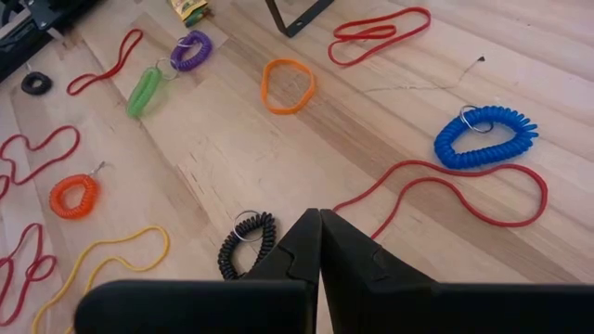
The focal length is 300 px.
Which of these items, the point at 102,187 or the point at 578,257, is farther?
the point at 102,187

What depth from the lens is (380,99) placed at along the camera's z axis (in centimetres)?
24.1

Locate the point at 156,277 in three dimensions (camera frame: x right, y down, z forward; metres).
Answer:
(-0.110, 0.086, 0.237)

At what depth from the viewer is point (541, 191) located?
0.585ft

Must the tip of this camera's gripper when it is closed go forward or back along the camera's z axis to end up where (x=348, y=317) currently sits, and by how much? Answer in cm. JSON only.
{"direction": "back", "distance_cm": 4.0}

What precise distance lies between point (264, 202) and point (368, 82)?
0.132 m

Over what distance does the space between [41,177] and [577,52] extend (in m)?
0.508

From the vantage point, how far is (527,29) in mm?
226

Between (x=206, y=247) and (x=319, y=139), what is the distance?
0.403 ft

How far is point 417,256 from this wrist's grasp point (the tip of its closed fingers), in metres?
0.106

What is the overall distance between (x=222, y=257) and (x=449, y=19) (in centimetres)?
26.7

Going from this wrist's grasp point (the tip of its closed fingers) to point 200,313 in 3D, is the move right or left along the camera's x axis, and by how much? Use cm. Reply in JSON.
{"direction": "left", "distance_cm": 2.1}

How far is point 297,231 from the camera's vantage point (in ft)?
0.273

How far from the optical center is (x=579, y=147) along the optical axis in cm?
18.2

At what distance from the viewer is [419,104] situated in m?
0.228

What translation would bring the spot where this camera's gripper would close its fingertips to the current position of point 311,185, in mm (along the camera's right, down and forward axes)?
(2, -7, 119)

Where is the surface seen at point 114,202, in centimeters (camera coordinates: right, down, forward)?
(-17.2, 3.2, 28.4)

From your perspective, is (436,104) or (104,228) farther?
(104,228)

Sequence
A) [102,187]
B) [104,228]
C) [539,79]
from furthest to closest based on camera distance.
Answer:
[102,187], [104,228], [539,79]

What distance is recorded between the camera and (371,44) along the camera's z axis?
0.876 feet

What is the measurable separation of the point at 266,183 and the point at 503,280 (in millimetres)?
166

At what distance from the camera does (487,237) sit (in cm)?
17.7

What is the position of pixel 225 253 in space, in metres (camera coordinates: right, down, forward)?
(-0.050, 0.061, 0.219)

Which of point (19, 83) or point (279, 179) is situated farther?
point (19, 83)

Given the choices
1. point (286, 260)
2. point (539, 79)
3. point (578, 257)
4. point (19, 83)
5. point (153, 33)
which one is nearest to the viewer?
point (286, 260)

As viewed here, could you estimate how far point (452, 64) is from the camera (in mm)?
233
